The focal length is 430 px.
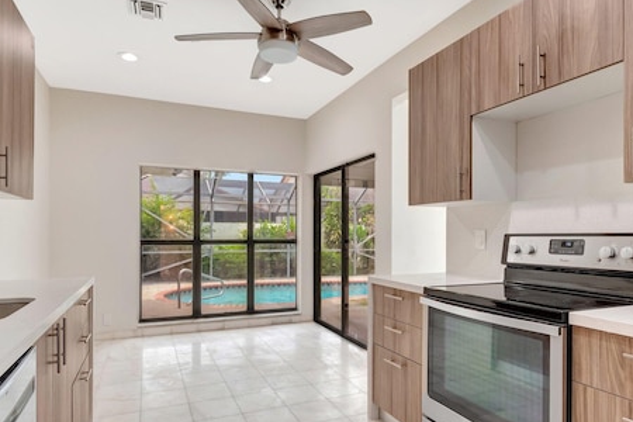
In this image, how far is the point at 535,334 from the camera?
155 centimetres

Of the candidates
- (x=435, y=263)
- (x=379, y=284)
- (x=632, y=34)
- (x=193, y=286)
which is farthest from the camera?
(x=193, y=286)

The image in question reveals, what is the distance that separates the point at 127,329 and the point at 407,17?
4320 millimetres

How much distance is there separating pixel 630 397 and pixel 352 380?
2.39 meters

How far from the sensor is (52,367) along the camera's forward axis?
5.03 feet

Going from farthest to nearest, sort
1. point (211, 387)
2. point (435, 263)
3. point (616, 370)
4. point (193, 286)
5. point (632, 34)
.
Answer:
point (193, 286) > point (435, 263) > point (211, 387) > point (632, 34) > point (616, 370)

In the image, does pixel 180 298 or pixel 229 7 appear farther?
pixel 180 298

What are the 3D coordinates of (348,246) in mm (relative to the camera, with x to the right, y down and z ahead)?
(373, 429, 4935)

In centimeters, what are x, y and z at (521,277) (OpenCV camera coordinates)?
(112, 37, 228)

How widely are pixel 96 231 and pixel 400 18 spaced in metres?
3.86

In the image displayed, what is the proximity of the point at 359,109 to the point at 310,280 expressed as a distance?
93.3 inches

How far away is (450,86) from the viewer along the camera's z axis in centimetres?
256

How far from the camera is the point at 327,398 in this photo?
302cm

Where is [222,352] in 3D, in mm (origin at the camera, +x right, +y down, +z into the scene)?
(-947, 1444, 4248)

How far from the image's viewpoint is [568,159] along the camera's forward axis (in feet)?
7.28

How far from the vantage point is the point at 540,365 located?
1520 mm

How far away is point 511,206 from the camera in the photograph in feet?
8.31

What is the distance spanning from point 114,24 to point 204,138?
208cm

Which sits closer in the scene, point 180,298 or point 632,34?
point 632,34

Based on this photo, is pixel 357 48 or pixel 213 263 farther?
pixel 213 263

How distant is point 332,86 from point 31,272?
3.47 m

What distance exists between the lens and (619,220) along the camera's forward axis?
6.33 feet

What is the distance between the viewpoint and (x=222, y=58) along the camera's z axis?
3.88 m
